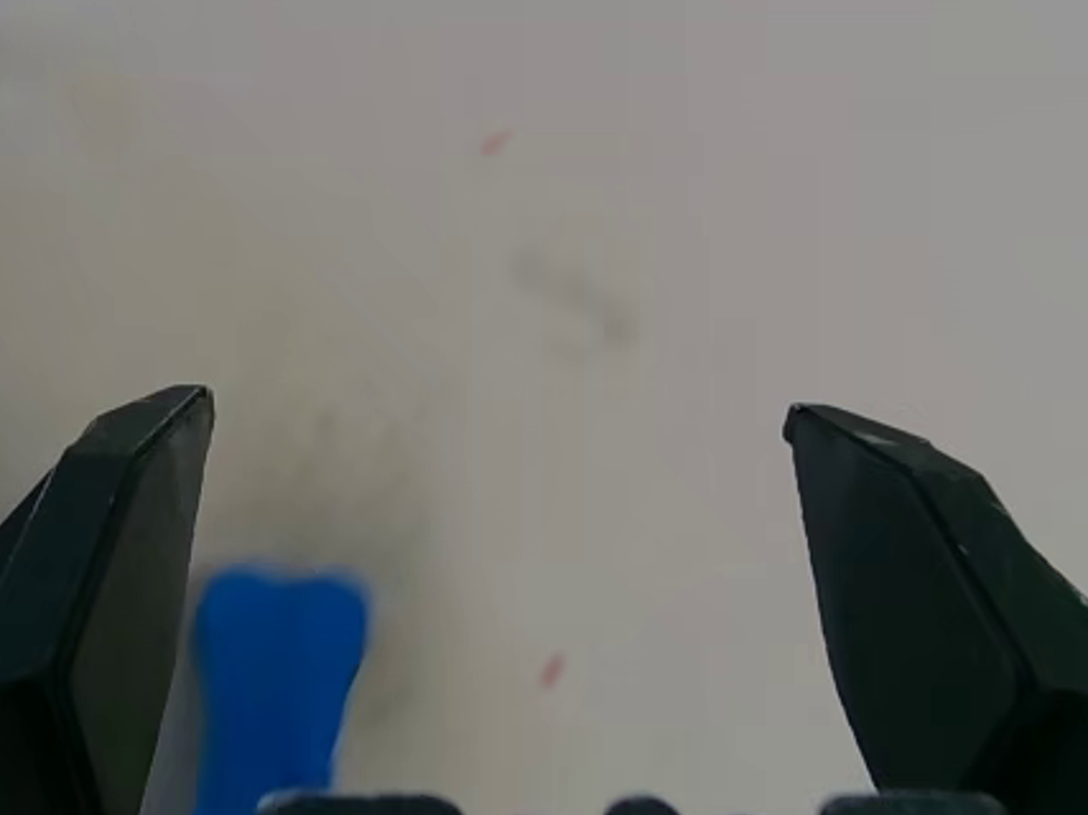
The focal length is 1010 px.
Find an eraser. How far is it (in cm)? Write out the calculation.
Location: (263, 729)
Edges: (196, 761), (333, 779)
Span in the image = √((333 - 196)² + (779 - 761)²) = 138 px
True span ≈ 2.2 cm
Distance = focal length · true span / span in the image = 1010 · 2.2 / 138 = 16.1 cm
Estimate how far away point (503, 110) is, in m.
0.254
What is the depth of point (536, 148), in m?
0.248
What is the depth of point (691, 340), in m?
0.224
